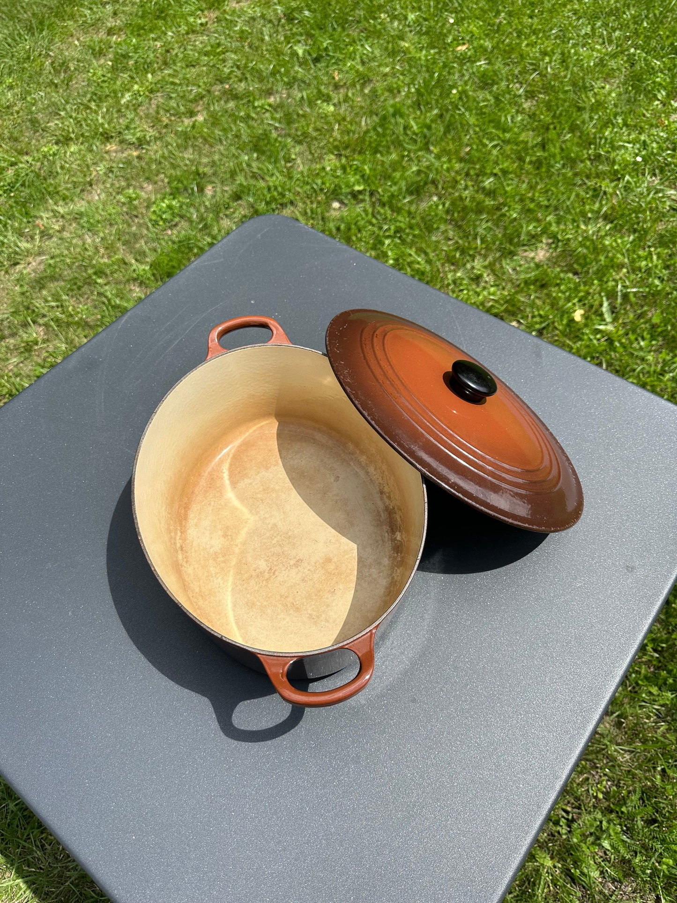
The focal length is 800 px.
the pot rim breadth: 23.6 cm.
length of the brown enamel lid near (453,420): 26.6 cm.
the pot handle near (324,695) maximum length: 7.9 cm.
